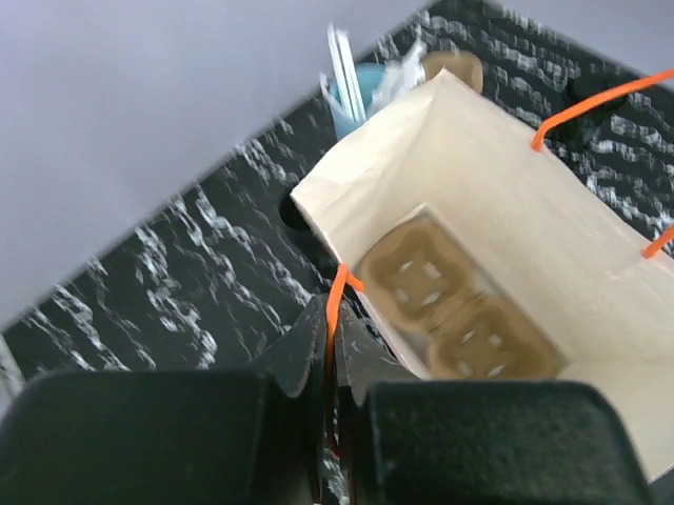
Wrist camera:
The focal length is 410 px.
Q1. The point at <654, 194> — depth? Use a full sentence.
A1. In this image, the depth of the point at <654, 194> is roughly 0.625 meters.

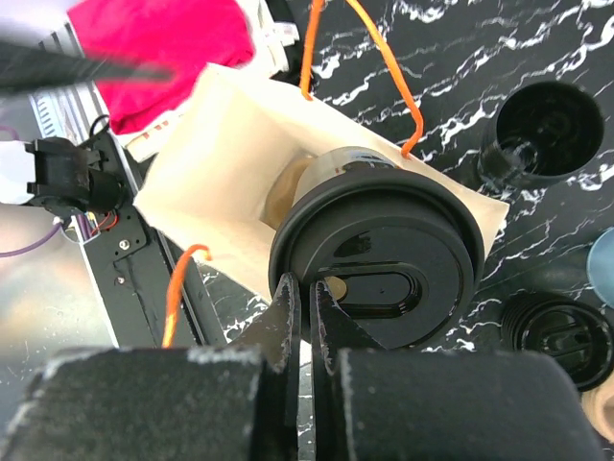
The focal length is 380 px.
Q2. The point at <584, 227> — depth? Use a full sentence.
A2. In this image, the depth of the point at <584, 227> is roughly 0.431 meters.

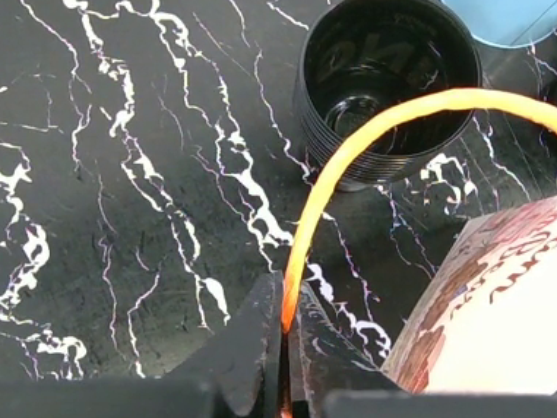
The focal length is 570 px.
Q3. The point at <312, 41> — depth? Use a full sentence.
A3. In this image, the depth of the point at <312, 41> is roughly 0.278 meters.

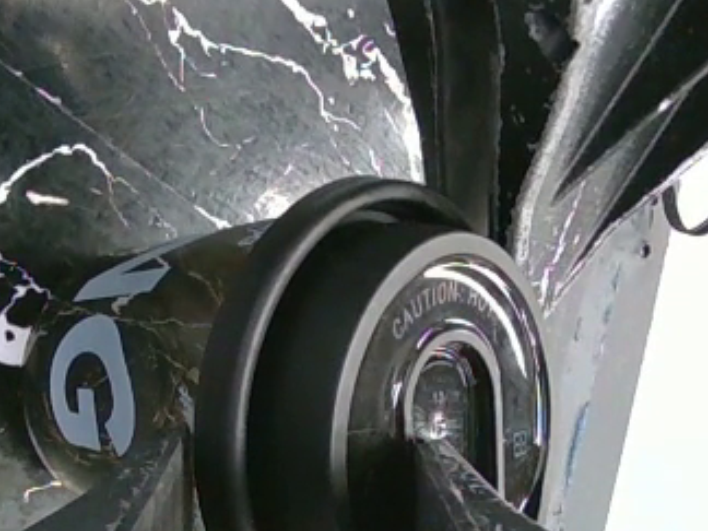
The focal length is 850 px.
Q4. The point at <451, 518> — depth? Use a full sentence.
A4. In this image, the depth of the point at <451, 518> is roughly 0.102 meters.

